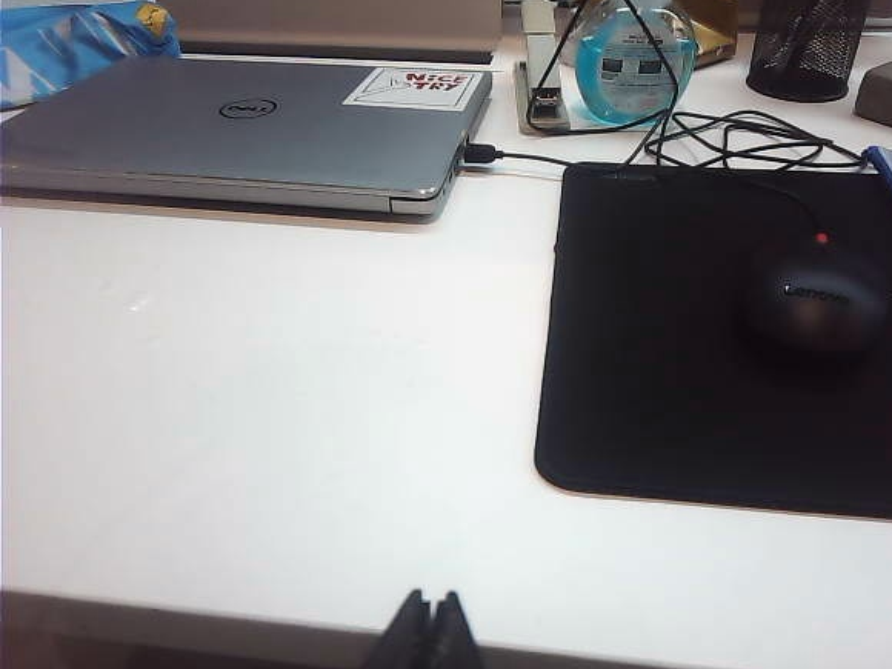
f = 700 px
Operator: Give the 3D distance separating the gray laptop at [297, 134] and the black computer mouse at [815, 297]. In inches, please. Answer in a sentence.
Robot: The distance separating the gray laptop at [297, 134] and the black computer mouse at [815, 297] is roughly 13.4 in.
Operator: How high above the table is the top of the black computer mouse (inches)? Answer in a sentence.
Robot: The top of the black computer mouse is 1.3 in above the table.
